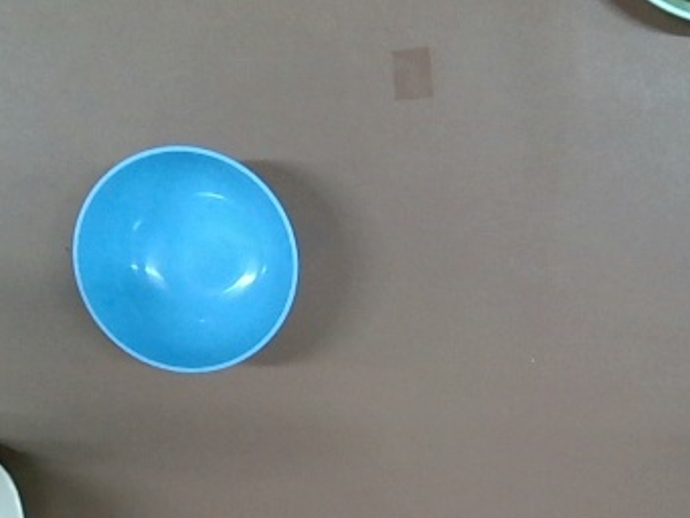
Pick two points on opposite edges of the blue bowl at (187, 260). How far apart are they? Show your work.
Physical size ≈ 13.6 cm
Edges: (186, 146), (186, 371)
Size in pixels = 371 − 146 = 225 px
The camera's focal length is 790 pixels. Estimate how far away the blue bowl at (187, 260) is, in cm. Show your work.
Distance from the camera = focal length × physical size ÷ size in pixels = 790 × 13.6 ÷ 225 = 47.8 cm
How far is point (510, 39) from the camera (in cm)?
48.9
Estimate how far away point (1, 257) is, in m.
0.531
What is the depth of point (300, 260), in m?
0.526
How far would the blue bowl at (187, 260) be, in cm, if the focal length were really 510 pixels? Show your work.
Distance from the camera = focal length × physical size ÷ size in pixels = 510 × 13.6 ÷ 225 = 30.8 cm
